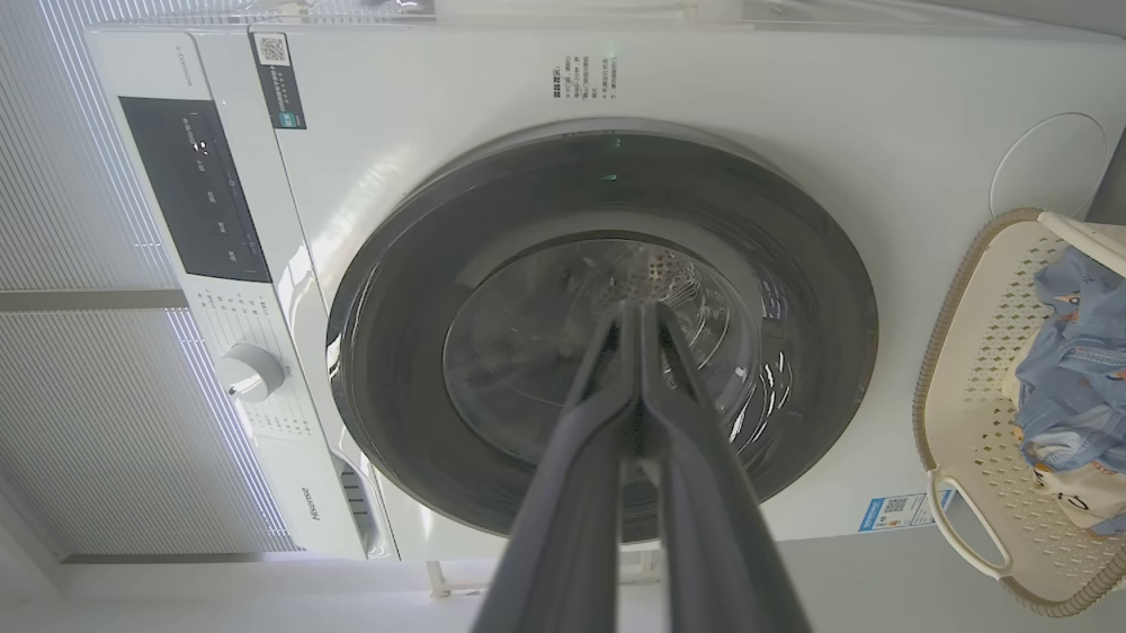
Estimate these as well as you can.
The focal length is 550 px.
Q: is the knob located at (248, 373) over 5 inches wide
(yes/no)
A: No
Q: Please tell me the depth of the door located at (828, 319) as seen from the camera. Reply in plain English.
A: Roughly 18.7 inches.
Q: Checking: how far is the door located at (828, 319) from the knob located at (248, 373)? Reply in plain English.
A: Straight line: 20.4 inches.
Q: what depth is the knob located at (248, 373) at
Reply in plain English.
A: It's roughly 19.5 inches from the lens.
